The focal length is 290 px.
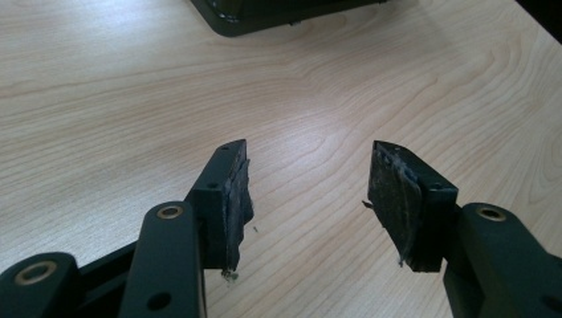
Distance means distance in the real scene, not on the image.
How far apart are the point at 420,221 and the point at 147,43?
177 mm

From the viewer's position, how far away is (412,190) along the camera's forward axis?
0.256 feet

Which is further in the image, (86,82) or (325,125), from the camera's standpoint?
(325,125)

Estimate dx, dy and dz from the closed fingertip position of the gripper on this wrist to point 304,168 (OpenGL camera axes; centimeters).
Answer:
(0.4, 0.0, -5.9)

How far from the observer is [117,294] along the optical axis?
62 mm

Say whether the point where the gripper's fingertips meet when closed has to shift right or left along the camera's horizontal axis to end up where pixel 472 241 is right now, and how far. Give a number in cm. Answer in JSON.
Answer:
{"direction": "right", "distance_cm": 3.2}

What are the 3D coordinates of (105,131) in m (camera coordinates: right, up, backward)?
(-0.086, 0.013, -0.141)

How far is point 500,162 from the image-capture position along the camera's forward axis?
0.799ft

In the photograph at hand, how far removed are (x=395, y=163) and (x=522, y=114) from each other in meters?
0.30

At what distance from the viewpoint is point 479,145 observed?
0.24 meters

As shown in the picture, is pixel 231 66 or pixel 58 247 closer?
pixel 58 247

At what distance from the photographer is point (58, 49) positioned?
152 millimetres

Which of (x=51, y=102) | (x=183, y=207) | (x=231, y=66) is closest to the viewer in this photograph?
(x=183, y=207)

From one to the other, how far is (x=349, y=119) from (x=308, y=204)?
0.07m

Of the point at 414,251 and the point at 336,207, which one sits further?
the point at 336,207

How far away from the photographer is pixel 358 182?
181 millimetres

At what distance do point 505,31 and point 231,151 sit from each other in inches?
18.23

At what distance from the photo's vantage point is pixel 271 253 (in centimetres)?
14.2

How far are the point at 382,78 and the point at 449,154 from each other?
0.08 m

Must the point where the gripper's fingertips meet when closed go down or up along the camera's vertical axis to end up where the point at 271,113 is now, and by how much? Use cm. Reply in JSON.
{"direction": "up", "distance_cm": 3.5}

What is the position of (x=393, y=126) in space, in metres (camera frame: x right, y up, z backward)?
(0.086, 0.024, -0.216)

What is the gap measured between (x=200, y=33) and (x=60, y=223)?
139 millimetres

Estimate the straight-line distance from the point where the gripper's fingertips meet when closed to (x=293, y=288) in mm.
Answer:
62

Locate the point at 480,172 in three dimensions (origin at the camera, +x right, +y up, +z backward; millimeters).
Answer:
(160, -12, -227)

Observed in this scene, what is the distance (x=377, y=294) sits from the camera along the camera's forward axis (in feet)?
0.50

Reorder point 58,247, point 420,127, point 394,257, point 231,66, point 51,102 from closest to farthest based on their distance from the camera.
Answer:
point 58,247, point 51,102, point 394,257, point 231,66, point 420,127

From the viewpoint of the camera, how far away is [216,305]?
124mm
